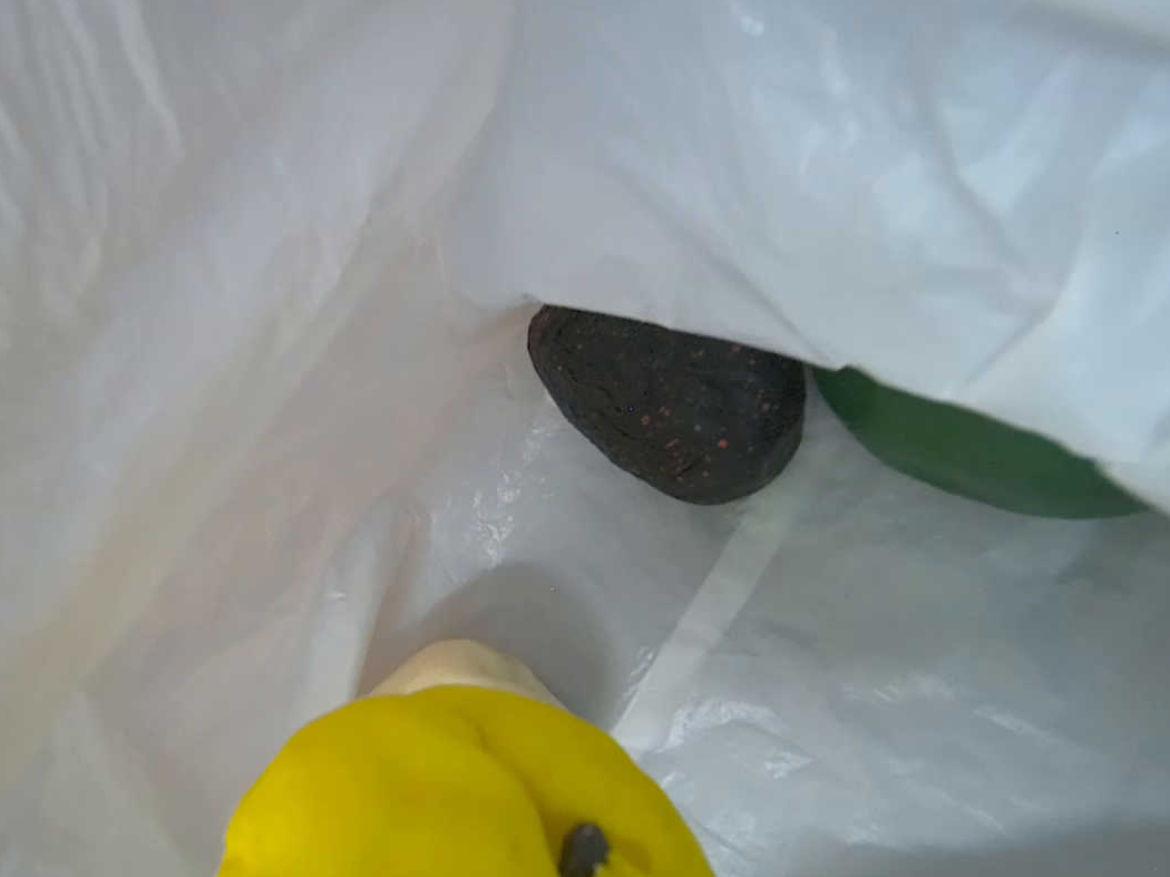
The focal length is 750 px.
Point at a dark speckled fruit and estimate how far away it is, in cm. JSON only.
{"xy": [686, 408], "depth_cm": 18.9}
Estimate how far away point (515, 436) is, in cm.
28.3
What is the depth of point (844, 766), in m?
0.197
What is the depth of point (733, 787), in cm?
21.2
